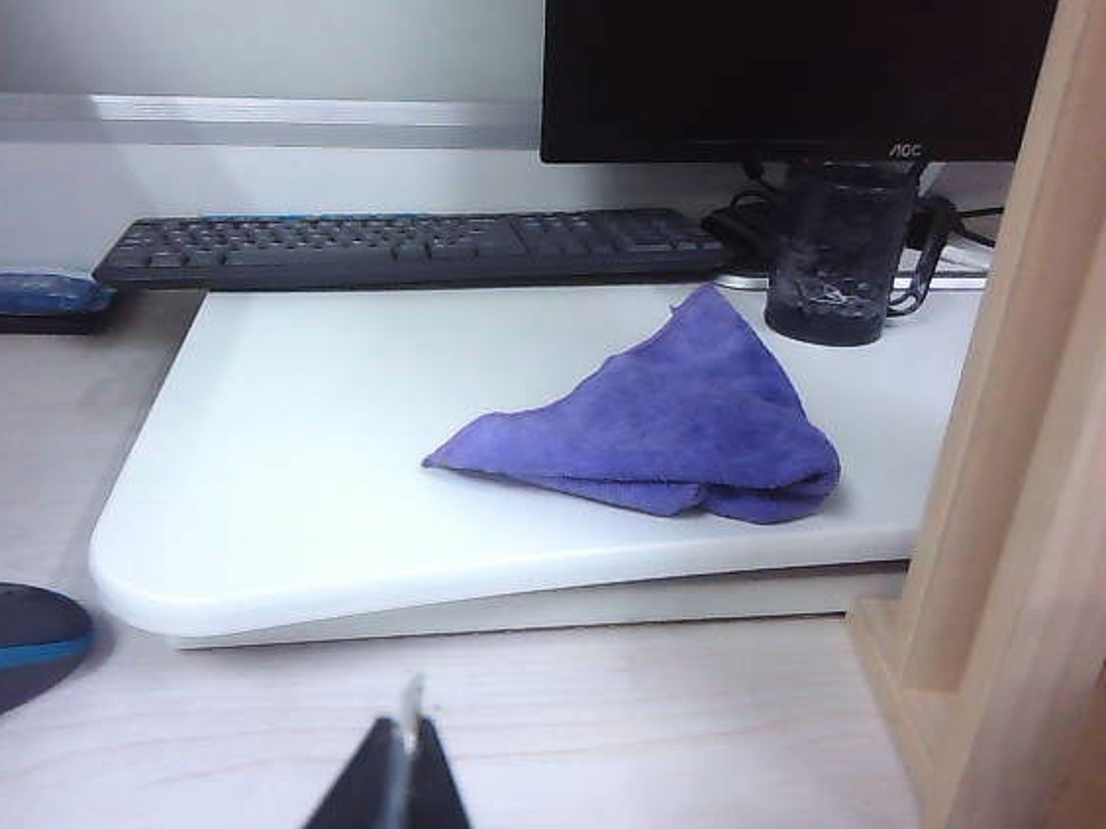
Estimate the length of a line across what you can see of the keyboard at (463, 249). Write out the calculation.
Physical size: about 43.0 cm
Edge pixels: (106, 255), (722, 245)
Apparent size = sqrt((722 - 106)^2 + (255 - 245)^2) = 616 px
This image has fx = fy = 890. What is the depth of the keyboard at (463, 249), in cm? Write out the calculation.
Depth = focal length * physical size / apparent size = 890 * 43.0 / 616 = 62.1 cm
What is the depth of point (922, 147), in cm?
65.9
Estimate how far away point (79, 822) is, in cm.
29.1
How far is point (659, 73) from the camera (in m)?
0.611
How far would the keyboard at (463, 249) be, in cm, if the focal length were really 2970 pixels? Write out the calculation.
Depth = focal length * physical size / apparent size = 2970 * 43.0 / 616 = 207.3 cm
